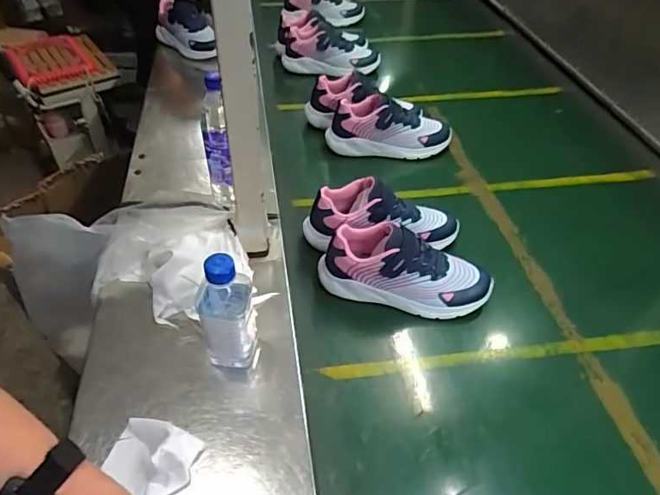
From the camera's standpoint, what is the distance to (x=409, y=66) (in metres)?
1.238

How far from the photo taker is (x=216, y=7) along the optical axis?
0.466 meters

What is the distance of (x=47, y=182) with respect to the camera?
3.526 ft

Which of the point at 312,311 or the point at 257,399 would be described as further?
the point at 312,311

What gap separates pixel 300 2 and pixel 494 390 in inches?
45.56

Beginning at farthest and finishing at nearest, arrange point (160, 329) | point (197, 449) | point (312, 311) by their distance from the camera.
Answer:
point (312, 311), point (160, 329), point (197, 449)

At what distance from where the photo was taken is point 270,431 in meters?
0.531

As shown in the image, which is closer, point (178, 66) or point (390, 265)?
point (390, 265)

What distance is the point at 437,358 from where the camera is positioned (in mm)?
638

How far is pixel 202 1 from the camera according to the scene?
1.174m

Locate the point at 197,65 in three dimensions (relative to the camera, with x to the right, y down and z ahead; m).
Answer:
(-0.320, -0.437, 1.150)

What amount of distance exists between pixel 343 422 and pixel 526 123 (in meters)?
0.835

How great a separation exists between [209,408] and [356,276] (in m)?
0.262

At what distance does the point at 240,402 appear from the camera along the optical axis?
0.554 m

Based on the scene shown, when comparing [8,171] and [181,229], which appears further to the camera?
[8,171]

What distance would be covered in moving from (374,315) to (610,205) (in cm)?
51.8

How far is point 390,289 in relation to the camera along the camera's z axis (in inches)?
26.59

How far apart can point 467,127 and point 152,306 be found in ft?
2.692

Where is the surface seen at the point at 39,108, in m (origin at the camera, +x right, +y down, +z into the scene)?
(-0.931, -0.446, 1.504)

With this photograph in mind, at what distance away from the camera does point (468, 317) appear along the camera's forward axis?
69.5 cm

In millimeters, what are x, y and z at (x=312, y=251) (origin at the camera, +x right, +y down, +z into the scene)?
(-28, 6, 771)

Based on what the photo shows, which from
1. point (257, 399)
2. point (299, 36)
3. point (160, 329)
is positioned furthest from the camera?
point (299, 36)

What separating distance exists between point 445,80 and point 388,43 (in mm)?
180
